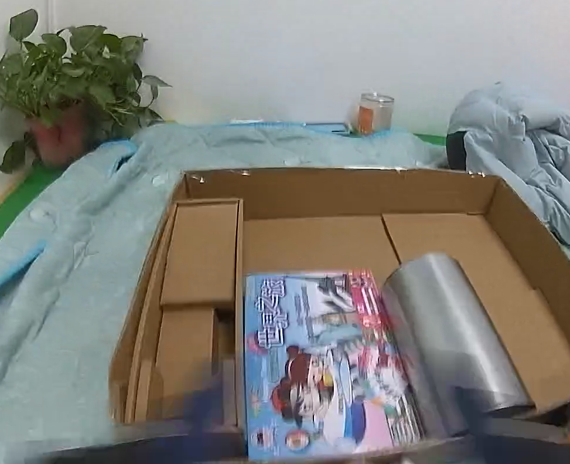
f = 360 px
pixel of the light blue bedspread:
column 29, row 301
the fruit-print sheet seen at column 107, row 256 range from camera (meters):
fruit-print sheet not visible
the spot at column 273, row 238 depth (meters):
0.53
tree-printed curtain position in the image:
tree-printed curtain not found
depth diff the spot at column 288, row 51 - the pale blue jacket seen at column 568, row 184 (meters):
0.40
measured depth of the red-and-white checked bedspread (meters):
not in view
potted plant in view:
Y
